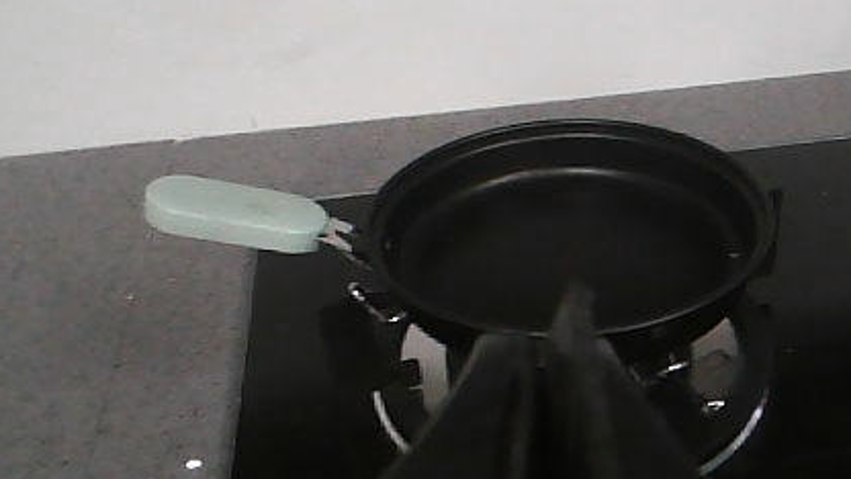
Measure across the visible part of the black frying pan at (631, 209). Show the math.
Real span ≈ 22.9 cm
Opposite edges: (146, 206), (768, 251)
Span in pixels = √((768 - 146)² + (251 - 206)²) = 624 px
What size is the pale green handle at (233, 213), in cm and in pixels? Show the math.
Real span ≈ 6.4 cm
Opposite edges: (146, 199), (326, 229)
Span in pixels = √((326 - 146)² + (229 - 199)²) = 182 px
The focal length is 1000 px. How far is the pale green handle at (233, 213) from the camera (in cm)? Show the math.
Depth = focal length · real span / span in pixels = 1000 · 6.4 / 182 = 35.2 cm
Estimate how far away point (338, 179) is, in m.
0.61
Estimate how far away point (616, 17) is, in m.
0.67
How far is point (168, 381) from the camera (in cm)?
46.2
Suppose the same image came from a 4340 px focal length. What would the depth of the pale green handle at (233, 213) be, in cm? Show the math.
Depth = focal length · real span / span in pixels = 4340 · 6.4 / 182 = 152.6 cm
